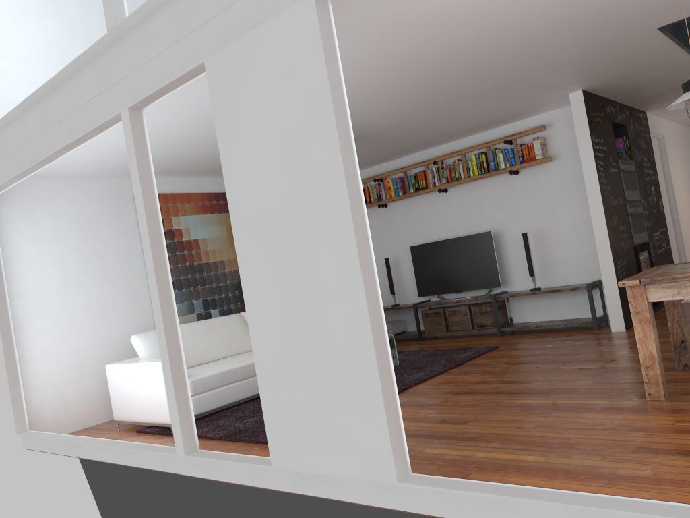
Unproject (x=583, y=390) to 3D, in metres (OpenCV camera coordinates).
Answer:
(1.64, 0.90, 4.09)

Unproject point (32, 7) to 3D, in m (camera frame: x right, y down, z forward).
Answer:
(-3.17, -2.55, 6.05)

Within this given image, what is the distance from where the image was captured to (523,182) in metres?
7.20

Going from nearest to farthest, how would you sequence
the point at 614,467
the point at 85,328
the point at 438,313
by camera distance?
the point at 614,467
the point at 85,328
the point at 438,313

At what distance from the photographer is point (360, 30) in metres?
3.64

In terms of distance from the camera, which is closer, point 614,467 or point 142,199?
point 614,467

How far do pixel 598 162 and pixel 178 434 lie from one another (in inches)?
194

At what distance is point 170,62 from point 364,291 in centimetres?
188

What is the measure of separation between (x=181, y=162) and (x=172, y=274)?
4.30 feet

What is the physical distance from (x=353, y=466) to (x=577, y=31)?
3478 mm

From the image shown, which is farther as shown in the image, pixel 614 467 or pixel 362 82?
pixel 362 82

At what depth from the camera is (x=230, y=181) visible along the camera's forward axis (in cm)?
302

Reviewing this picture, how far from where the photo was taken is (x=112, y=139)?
506 centimetres

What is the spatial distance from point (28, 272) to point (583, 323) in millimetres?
5709

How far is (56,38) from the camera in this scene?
6.20 meters

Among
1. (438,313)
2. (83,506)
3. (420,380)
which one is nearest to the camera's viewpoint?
(420,380)

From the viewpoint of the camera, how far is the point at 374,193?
27.7 ft

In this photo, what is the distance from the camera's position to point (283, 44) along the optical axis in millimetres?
2686

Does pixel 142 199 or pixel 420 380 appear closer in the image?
pixel 142 199

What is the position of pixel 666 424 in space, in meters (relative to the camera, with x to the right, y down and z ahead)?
(1.68, 0.87, 3.14)

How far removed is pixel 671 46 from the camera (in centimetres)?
512

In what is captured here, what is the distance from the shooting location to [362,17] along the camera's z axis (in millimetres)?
3456

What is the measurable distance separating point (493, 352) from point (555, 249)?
1.66 metres
